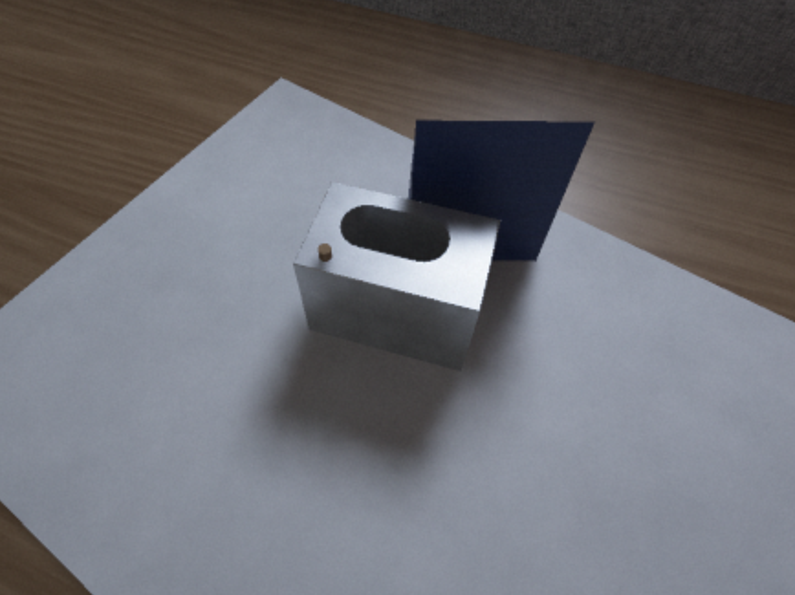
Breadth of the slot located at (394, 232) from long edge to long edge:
0.03 m
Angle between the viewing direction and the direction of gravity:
30°
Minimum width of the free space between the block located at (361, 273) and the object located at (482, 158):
0.01 m
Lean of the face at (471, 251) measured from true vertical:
90°
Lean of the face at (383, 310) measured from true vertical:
0°
